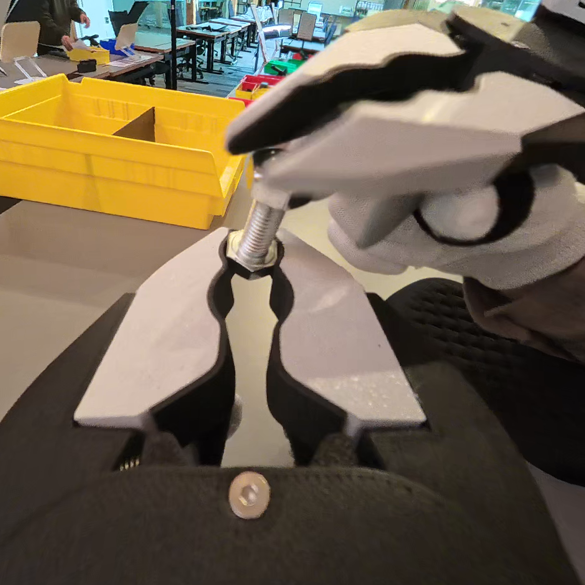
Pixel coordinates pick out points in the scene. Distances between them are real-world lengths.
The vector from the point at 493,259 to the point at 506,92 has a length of 9.5 cm.
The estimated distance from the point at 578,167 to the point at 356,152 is 7.1 cm.
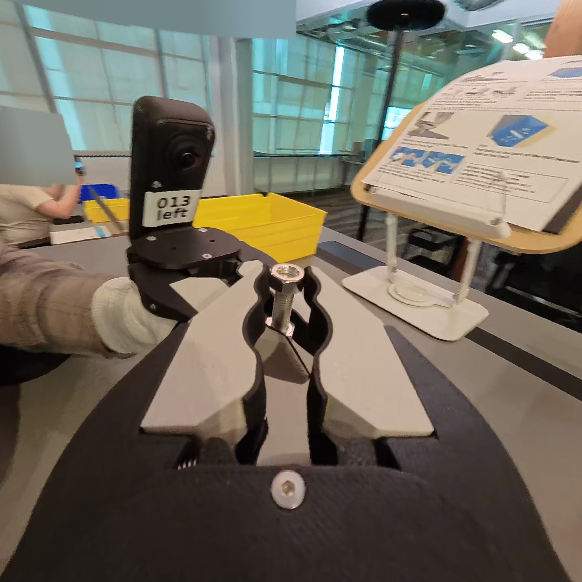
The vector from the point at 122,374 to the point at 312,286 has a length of 31.4 cm.
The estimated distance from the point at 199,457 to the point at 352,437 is 3.6 cm.
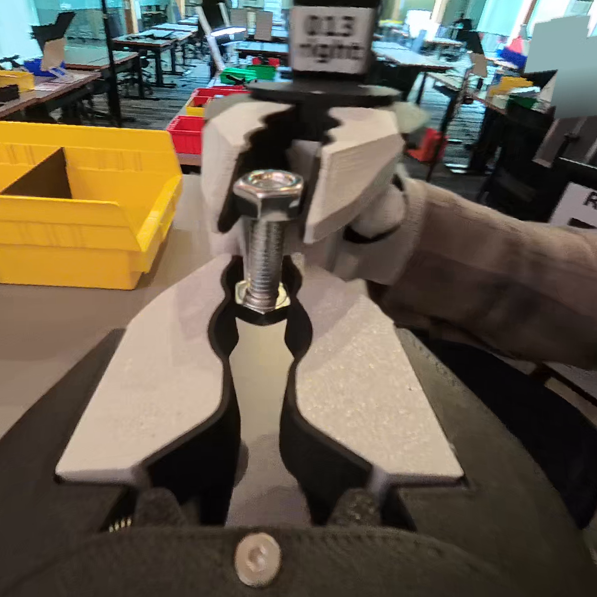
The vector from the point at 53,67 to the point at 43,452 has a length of 403.7 cm.
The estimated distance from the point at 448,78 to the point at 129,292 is 487.2 cm.
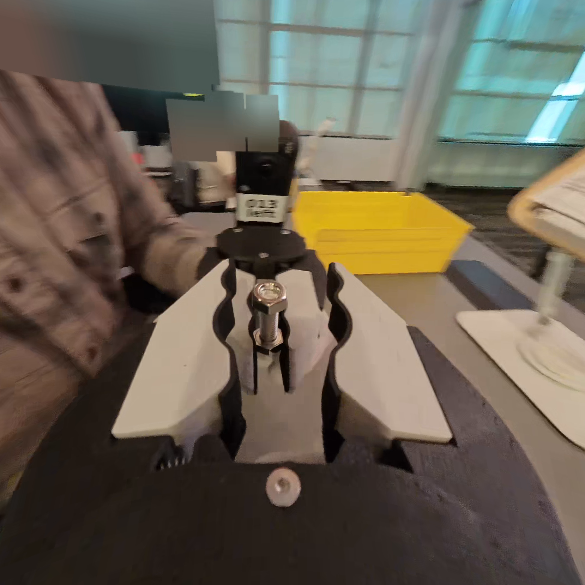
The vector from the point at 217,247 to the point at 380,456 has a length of 18.3 cm.
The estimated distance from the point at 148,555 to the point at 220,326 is 6.2 cm.
